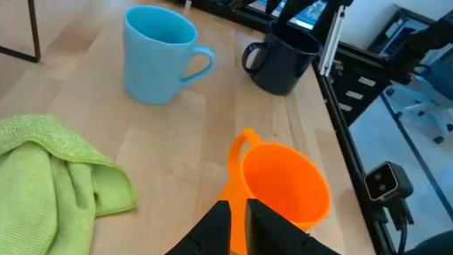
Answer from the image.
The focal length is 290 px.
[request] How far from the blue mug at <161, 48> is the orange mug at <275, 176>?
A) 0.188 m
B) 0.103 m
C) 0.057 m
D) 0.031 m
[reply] A)
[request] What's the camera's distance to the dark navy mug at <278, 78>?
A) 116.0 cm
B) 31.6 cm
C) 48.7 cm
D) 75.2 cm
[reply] C)
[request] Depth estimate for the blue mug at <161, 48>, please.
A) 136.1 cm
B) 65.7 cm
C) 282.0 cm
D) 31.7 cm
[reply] D)
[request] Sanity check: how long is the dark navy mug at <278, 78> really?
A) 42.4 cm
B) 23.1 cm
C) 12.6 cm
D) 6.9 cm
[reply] C)
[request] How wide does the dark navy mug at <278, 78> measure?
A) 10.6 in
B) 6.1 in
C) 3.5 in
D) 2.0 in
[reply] C)
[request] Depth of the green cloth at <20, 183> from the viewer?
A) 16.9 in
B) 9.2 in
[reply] B)
